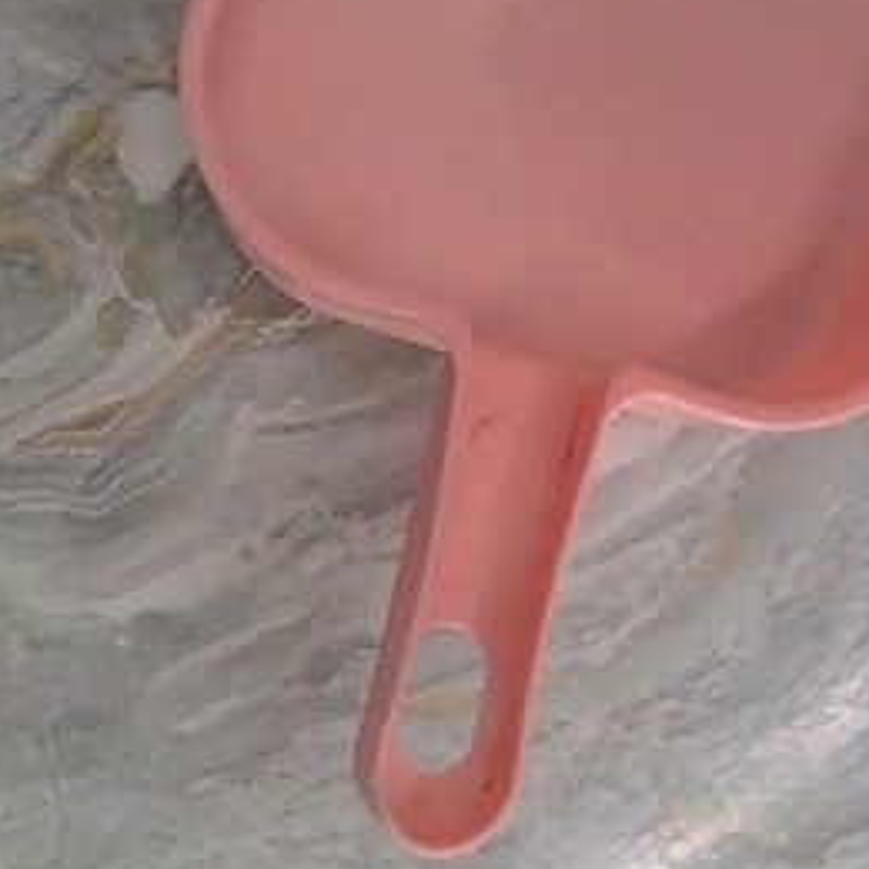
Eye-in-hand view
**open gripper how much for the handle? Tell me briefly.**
roughly 0.025 m

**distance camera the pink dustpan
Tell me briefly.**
It's 0.239 m away.

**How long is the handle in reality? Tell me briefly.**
I'd put the handle at 0.082 m.

